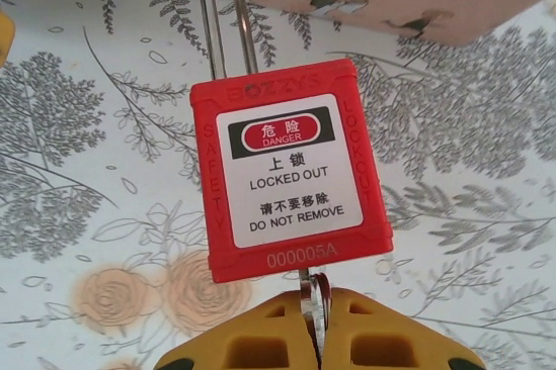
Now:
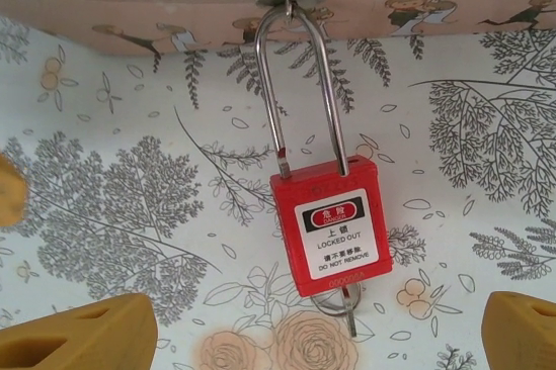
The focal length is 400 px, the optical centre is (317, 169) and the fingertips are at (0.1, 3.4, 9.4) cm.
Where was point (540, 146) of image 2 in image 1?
[422, 122]
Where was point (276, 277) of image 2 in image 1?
[178, 215]
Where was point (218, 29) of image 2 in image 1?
out of view
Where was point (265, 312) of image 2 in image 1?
[162, 250]
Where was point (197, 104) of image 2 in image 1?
[112, 29]
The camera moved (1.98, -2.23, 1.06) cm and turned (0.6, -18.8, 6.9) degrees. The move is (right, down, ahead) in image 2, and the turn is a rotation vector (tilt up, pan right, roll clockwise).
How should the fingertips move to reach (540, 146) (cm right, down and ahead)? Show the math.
In image 1: (422, 122)
Lens distortion: small
Corrected for the turn = (422, 122) rotated by (-0.6, 18.8, -6.9) degrees = (573, 96)
Parallax in y = 96 - 146 = -50 px
Pixels from centre = 96 - 169 = -73 px
Depth = (focal length · move down - pixels from centre · move ahead) / parallax = (400 · (-2.23) - (-73) · 1.06) / (-50) = (-892 - (-77.38)) / (-50) = -814.62 / (-50) = 16.3 cm
Right of the camera = (x - centre x) · depth / focal length = (540 - 317) · 16.3 / 400 = 9.1 cm
Down from the camera = (y - centre y) · depth / focal length = (146 - 169) · 16.3 / 400 = -0.9 cm
From the fingertips = (right, down, depth) - fingertips = (9.1, -0.9, 16.3) - (0.1, 3.4, 9.4) = (9.0, -4.3, 6.9) cm
Between the fingers? no
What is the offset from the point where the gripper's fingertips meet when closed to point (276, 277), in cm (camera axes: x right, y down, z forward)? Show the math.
In image 1: (178, 215)
Lens distortion: small
Corrected for the turn = (178, 215) rotated by (-0.6, 18.8, -6.9) degrees = (320, 225)
Parallax in y = 225 - 277 = -52 px
Pixels from centre = 225 - 169 = 56 px
Depth = (focal length · move down - pixels from centre · move ahead) / parallax = (400 · (-2.23) - 56 · 1.06) / (-52) = (-892 - 59.36) / (-52) = -951.36 / (-52) = 18.3 cm
Right of the camera = (x - centre x) · depth / focal length = (276 - 317) · 18.3 / 400 = -1.9 cm
Down from the camera = (y - centre y) · depth / focal length = (277 - 169) · 18.3 / 400 = 4.9 cm
From the fingertips = (right, down, depth) - fingertips = (-1.9, 4.9, 18.3) - (0.1, 3.4, 9.4) = (-2.0, 1.5, 8.9) cm
Between the fingers? no
